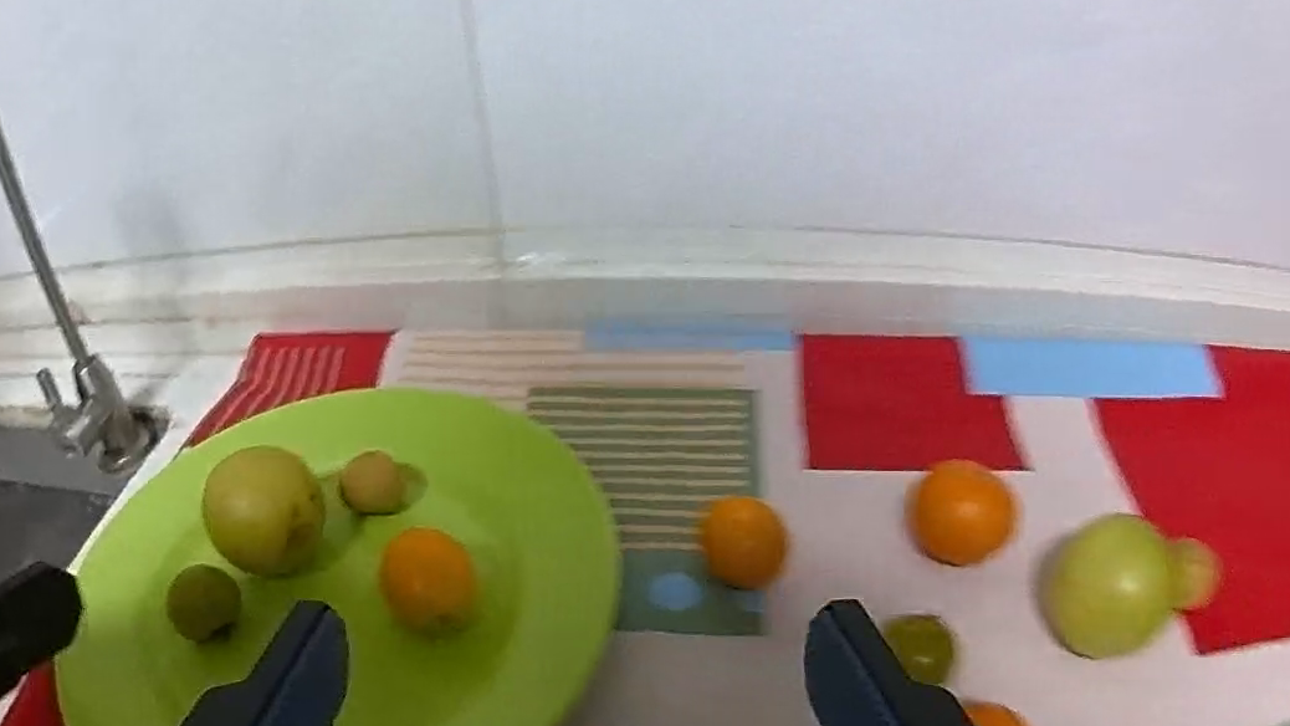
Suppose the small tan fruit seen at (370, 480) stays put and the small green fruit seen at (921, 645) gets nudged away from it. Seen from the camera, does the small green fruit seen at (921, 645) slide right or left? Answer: right
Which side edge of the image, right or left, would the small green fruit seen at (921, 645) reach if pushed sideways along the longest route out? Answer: left
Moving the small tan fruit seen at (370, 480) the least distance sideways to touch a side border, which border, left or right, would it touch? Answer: left
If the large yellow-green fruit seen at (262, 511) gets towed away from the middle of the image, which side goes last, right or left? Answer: right
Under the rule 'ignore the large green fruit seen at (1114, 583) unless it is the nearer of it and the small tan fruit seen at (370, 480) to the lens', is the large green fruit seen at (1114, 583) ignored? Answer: no
